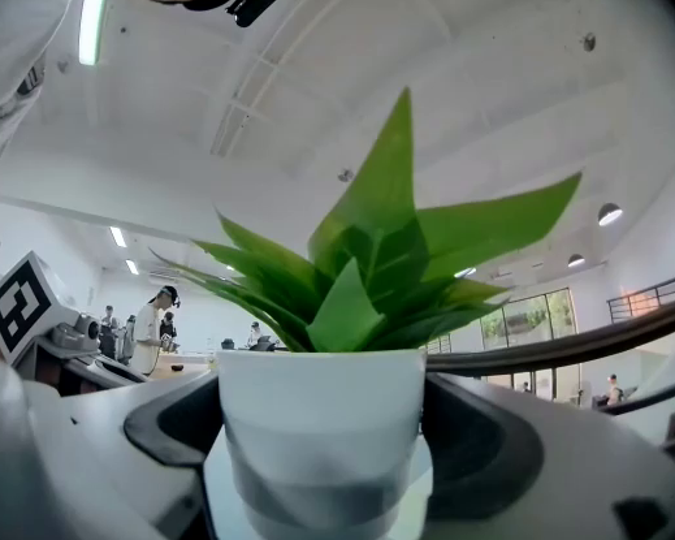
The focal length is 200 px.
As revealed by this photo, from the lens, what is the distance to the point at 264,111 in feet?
6.150

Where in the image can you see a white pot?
[320,453]

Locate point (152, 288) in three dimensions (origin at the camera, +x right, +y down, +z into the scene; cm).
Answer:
(-596.9, 53.6, 479.9)

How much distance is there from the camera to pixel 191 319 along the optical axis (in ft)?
17.859

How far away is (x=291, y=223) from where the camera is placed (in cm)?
289.0

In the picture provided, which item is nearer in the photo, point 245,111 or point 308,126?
point 245,111

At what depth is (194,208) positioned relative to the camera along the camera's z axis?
1889 mm

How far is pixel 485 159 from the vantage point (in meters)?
2.638

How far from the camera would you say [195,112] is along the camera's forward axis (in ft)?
5.146

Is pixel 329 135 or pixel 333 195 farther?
pixel 333 195

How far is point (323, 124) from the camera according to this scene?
2.208m

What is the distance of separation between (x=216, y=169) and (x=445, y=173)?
358.2 centimetres

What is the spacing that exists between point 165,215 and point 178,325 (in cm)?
536.3

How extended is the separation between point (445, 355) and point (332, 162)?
2.960 metres

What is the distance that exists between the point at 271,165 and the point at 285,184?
1.175 ft

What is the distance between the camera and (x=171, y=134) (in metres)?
1.701

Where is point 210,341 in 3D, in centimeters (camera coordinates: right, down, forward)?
(-438.3, 246.4, 570.5)
